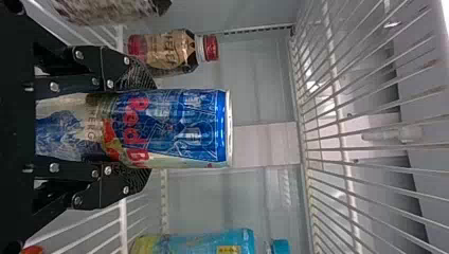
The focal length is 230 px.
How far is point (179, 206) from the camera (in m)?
0.467
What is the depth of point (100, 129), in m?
0.138
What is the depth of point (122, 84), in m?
0.147
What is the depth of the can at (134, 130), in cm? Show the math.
Actual size ≈ 4.8 cm
Endpoints: (134, 91), (134, 167)
Apparent size = 167 - 91 = 76 px
Distance = focal length × actual size / apparent size = 230 × 4.8 / 76 = 14.5 cm
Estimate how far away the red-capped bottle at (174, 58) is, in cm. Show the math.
Actual size ≈ 5.9 cm
Endpoints: (171, 32), (176, 74)
Apparent size = √((176 - 171)² + (74 - 32)²) = 42 px
Distance = focal length × actual size / apparent size = 230 × 5.9 / 42 = 32.3 cm
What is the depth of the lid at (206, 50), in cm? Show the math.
Actual size ≈ 3.6 cm
Endpoints: (205, 35), (208, 60)
Apparent size = √((208 - 205)² + (60 - 35)²) = 25 px
Distance = focal length × actual size / apparent size = 230 × 3.6 / 25 = 33.1 cm
